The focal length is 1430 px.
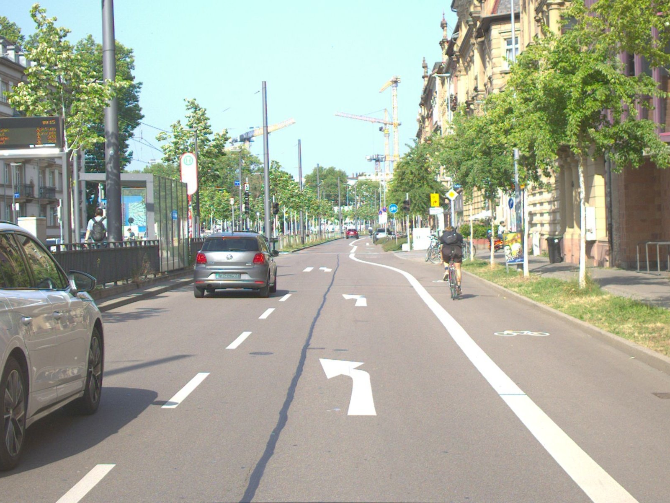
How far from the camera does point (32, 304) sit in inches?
374

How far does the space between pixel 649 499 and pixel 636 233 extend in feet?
111

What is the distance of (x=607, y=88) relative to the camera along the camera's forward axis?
91.3ft

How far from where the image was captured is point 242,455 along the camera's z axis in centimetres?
979

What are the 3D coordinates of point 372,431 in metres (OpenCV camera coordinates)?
(0.29, 1.38, 11.04)

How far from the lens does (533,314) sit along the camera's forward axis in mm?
25307

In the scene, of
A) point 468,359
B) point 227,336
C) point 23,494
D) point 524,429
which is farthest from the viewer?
point 227,336

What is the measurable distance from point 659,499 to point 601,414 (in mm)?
3837

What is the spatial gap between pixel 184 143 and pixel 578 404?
3863 cm

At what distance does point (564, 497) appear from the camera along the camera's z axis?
836cm

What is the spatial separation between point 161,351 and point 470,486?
963cm

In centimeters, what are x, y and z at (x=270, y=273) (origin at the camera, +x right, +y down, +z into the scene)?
(-138, 46, 3054)

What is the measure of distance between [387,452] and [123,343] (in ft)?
31.8

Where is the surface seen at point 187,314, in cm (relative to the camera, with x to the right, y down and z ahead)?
(-259, 110, 2517)

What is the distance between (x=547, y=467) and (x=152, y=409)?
164 inches

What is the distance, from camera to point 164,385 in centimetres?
1416

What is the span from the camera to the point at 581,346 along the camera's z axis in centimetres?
1869

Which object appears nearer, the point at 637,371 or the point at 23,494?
the point at 23,494

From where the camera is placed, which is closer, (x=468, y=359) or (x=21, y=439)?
(x=21, y=439)

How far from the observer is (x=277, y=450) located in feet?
33.3

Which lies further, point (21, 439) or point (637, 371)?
point (637, 371)

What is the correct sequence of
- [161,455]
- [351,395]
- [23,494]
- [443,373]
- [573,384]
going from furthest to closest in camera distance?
[443,373] > [573,384] > [351,395] > [161,455] > [23,494]

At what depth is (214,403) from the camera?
12.7 metres
